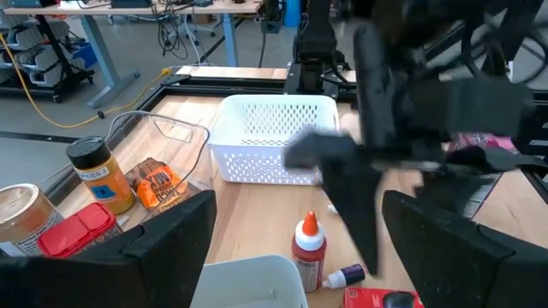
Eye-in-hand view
Prompt: Which one is more in the foreground, the white basket @ column 274, row 138 or the orange-capped bottle @ column 308, row 249?
A) the white basket
B) the orange-capped bottle
Response: B)

Prompt: Which one's further back, the spot at column 113, row 81 or the table @ column 258, row 215?
A) the table @ column 258, row 215
B) the spot at column 113, row 81
Response: B)

Prompt: How far does the camera sit from the spot at column 119, row 24?
A) 434.0 centimetres
B) 229.6 centimetres
Response: A)

Prompt: Is it more than 30 centimetres from the camera to the spot at column 354, row 103?
A) No
B) Yes
Response: B)

Prompt: How far is the white basket @ column 274, row 138 away from the spot at column 354, row 103?
A) 47.1 centimetres
B) 22.2 centimetres
Response: B)

